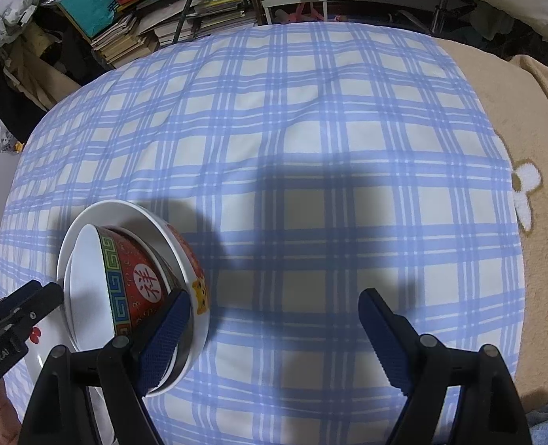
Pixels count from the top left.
<question>the point @ (136, 279) or the spot at pixel (182, 72) nearer to camera</question>
<answer>the point @ (136, 279)</answer>
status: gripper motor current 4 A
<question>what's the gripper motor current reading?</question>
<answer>The gripper motor current is 4 A.</answer>
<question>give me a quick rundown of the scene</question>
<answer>A table covered with a cloth has a large white bowl on its left side, with other dishes tucked inside it. Black gripper fingers reach in from the lower left and lower right. Stacks of papers and other clutter are visible past the far edge of the table.</answer>
<question>Of the two, the spot at pixel (404, 330) and the spot at pixel (94, 80), which is closest to the camera?</question>
<answer>the spot at pixel (404, 330)</answer>
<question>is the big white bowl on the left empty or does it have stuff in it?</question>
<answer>Has dishes in it</answer>
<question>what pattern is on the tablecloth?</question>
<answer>It has a blue and white plaid pattern.</answer>
